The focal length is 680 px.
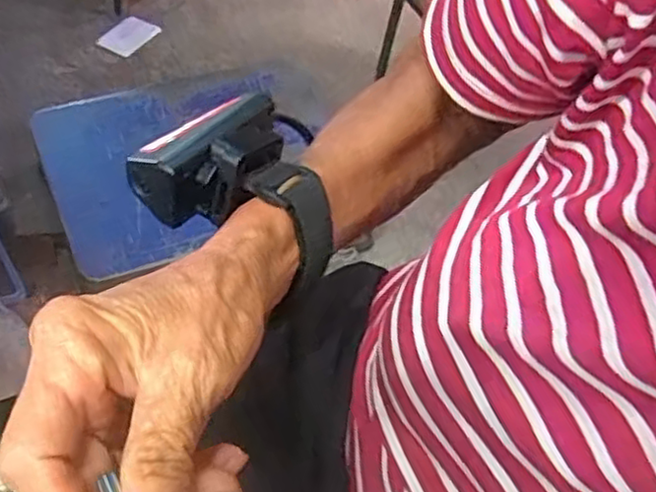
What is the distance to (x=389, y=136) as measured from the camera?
324 millimetres

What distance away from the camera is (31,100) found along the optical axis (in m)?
1.328

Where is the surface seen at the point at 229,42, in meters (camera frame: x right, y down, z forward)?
(-0.227, -0.451, 1.514)

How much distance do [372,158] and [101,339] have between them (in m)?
0.167

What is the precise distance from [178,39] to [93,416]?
144.8 cm

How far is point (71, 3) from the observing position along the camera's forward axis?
4.929ft

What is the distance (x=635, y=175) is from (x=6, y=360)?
22.32 inches

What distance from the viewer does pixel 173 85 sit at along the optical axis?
3.860 feet

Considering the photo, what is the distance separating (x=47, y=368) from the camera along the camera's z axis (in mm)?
180

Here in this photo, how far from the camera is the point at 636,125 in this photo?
26.5 cm

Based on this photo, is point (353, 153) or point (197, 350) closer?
point (197, 350)

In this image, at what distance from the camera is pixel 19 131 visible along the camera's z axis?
1.241 m

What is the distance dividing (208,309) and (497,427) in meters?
0.114

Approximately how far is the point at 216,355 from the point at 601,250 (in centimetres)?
12.9

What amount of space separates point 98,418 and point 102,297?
1.45 inches

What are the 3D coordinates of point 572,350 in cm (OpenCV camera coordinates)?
(7.0, 3.2, 23.1)

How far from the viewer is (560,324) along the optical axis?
0.239 m

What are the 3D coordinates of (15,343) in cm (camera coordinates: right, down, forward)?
(-31.2, 9.8, 63.1)

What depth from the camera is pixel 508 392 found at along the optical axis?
0.832 feet
